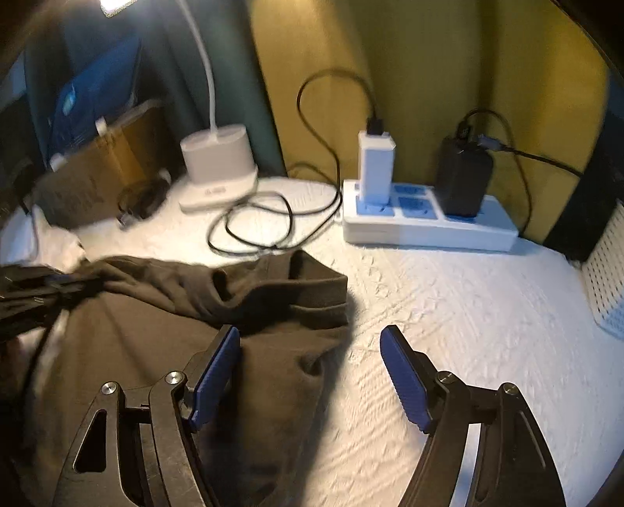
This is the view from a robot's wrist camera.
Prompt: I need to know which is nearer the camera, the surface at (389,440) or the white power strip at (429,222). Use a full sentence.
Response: Between the surface at (389,440) and the white power strip at (429,222), the lens is nearest to the surface at (389,440).

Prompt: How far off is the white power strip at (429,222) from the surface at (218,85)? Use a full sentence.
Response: The surface at (218,85) and the white power strip at (429,222) are 0.271 m apart.

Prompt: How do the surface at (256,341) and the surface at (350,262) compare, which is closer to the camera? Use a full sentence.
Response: Of the surface at (256,341) and the surface at (350,262), the camera is closer to the surface at (256,341).

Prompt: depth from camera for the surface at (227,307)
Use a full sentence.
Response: Measured from the camera, the surface at (227,307) is 0.137 m away.

